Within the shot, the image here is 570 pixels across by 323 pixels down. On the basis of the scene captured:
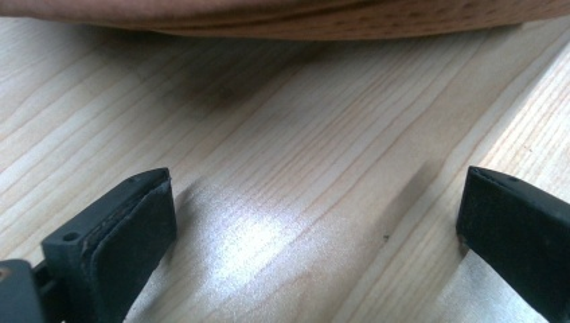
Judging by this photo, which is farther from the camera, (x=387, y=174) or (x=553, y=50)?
(x=553, y=50)

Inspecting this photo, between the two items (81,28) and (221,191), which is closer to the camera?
(221,191)

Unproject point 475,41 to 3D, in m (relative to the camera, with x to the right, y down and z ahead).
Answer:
(0.103, -0.065, 0.157)

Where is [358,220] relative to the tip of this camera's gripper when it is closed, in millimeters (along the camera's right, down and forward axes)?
(19, 16, 2)

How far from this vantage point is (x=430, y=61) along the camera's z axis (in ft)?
0.494

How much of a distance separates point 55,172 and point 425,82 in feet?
0.576

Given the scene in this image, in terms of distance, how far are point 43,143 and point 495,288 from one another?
19.5 cm

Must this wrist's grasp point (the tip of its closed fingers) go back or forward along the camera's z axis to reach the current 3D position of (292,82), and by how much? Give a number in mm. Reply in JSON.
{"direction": "forward", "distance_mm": 32}

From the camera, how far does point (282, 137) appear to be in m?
0.132

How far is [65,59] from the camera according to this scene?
0.152 m

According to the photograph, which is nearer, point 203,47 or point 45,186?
point 45,186

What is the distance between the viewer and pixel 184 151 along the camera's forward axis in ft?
0.423

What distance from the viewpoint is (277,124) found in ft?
0.442

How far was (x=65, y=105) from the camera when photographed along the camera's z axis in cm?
14.0

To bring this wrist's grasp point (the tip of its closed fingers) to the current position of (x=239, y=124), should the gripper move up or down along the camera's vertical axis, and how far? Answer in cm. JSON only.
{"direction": "up", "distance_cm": 2.5}

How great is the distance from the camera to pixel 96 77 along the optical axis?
0.147 m

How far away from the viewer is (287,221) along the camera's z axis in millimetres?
116

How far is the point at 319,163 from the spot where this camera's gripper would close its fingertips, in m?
0.015

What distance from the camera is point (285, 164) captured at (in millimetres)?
126

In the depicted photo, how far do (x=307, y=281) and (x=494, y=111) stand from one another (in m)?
0.118

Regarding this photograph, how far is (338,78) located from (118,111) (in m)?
0.107

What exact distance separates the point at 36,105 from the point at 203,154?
0.289 feet

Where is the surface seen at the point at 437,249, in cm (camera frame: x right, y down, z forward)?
(5.8, 3.3, 11.1)

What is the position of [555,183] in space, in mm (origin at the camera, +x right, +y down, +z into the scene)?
(114, 9, 122)

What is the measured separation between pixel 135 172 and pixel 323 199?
0.081m
